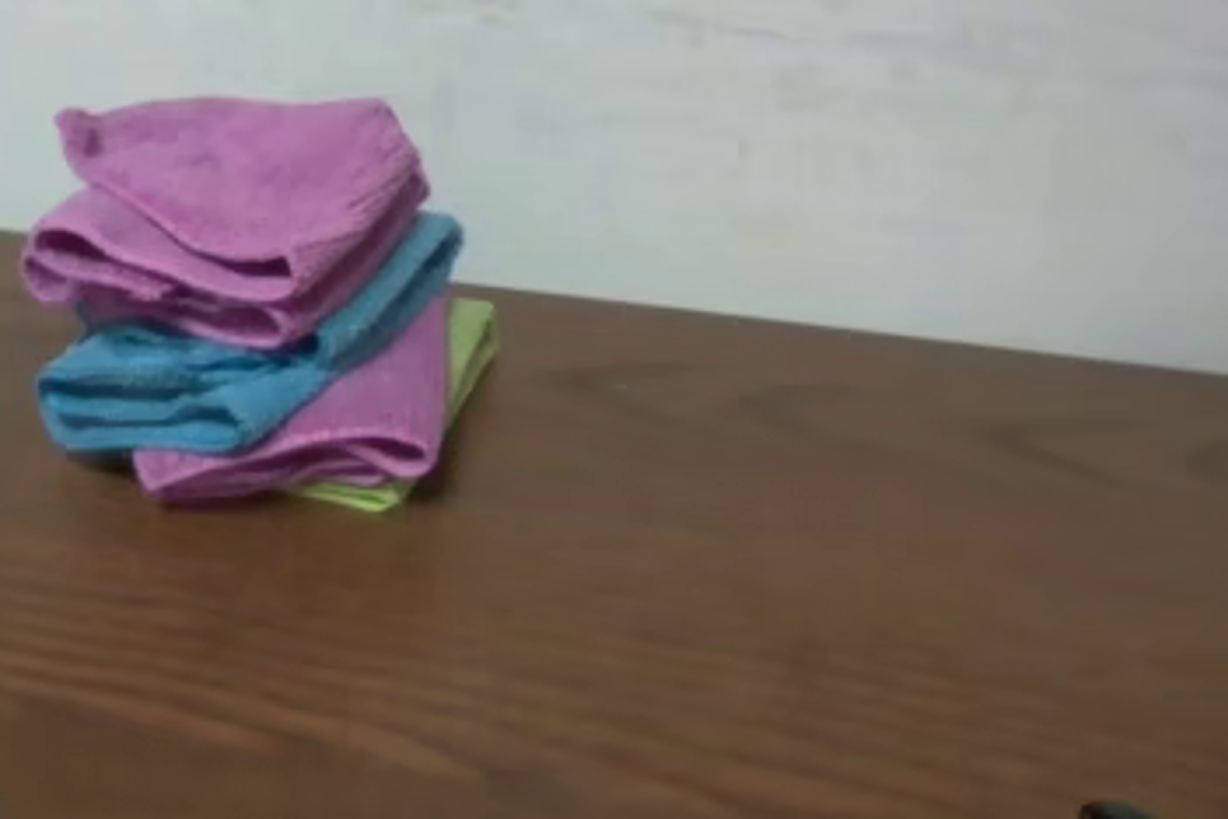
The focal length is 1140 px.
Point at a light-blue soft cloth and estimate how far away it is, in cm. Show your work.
Position in the image: (169, 390)
Edge pixels: (51, 429), (427, 298)
Apparent span = sqrt((427 - 51)**2 + (429 - 298)**2) = 398 px
Real span ~ 15.4 cm
Distance = focal length * real span / apparent span = 1140 * 15.4 / 398 = 44.1 cm
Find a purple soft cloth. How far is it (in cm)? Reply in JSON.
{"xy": [362, 435], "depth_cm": 40.8}
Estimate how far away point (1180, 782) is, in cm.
34.1
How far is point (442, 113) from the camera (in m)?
0.62
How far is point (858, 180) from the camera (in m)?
0.60
